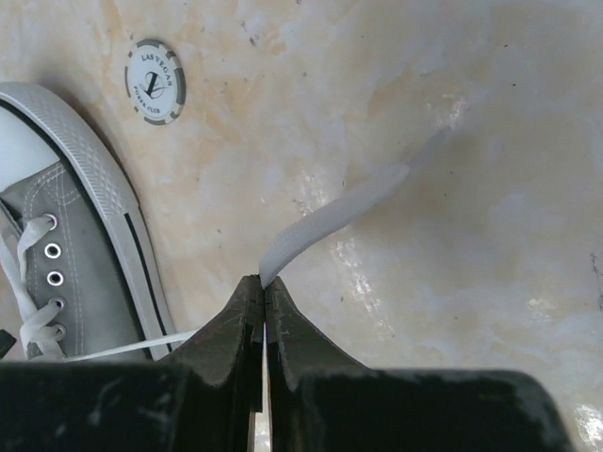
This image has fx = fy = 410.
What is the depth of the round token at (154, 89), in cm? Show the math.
Actual size ≈ 3.9 cm
Edge pixels: (154, 40), (154, 124)
Size in the image = 124 - 40 = 84 px
Depth = focal length × actual size / size in the image = 410 × 3.9 / 84 = 19.0 cm
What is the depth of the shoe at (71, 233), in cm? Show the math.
Actual size ≈ 15.6 cm
Edge pixels: (33, 83), (101, 350)
Size in the image = √((101 - 33)² + (350 - 83)²) = 276 px
Depth = focal length × actual size / size in the image = 410 × 15.6 / 276 = 23.2 cm
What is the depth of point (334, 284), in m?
0.183
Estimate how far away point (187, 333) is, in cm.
25.6
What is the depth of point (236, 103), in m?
0.179
